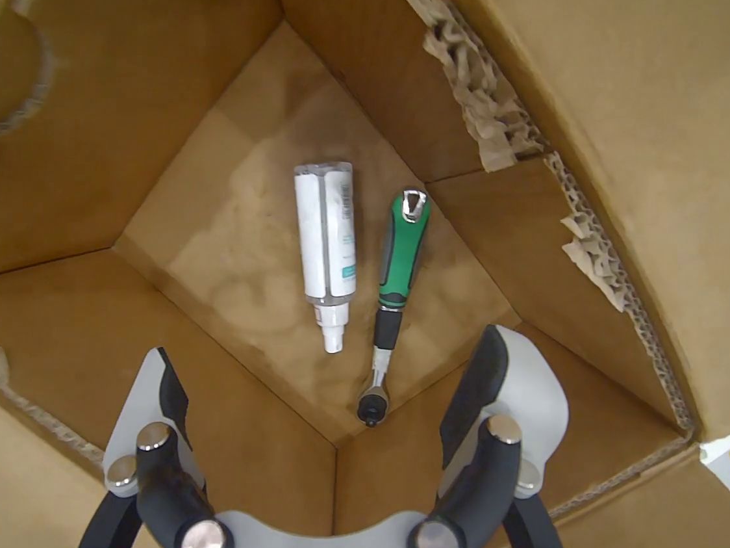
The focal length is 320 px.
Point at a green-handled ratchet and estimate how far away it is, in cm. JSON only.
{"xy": [399, 260], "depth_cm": 24.2}
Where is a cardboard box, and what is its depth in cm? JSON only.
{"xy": [58, 312], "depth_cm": 18.6}
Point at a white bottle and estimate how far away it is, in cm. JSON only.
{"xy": [325, 233], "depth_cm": 21.8}
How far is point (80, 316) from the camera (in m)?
0.197
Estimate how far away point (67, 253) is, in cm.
21.6
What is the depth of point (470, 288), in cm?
27.0
